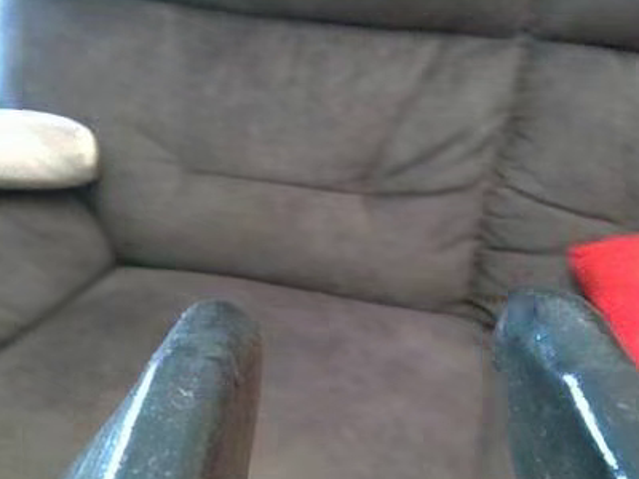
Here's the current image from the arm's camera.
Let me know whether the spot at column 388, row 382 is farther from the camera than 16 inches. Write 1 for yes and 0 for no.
1

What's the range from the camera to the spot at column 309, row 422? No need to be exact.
That's 21 inches.

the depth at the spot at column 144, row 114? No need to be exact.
Estimated at 32 inches.

